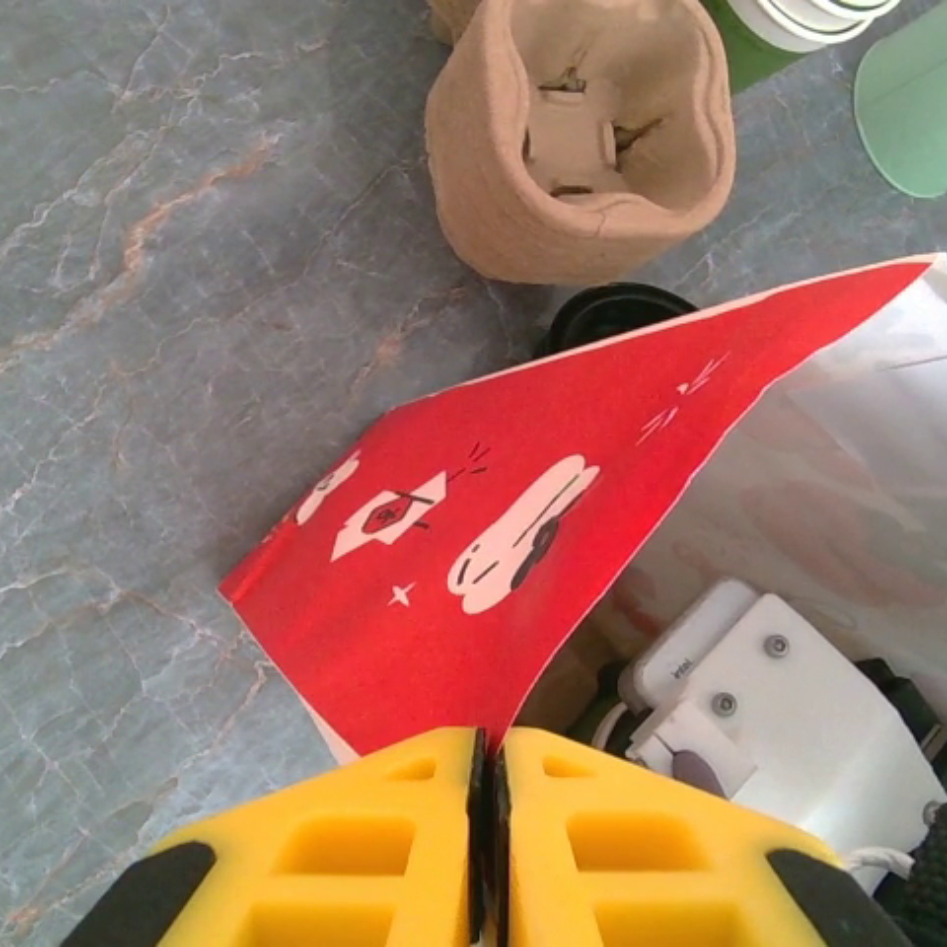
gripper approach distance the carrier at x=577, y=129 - 29 cm
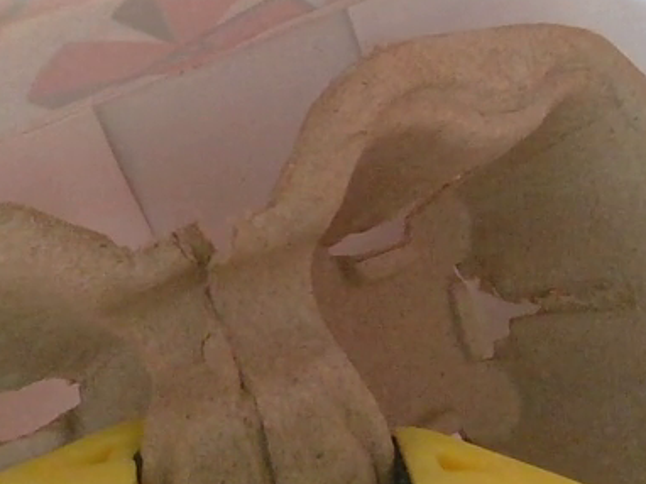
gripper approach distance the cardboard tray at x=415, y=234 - 5 cm
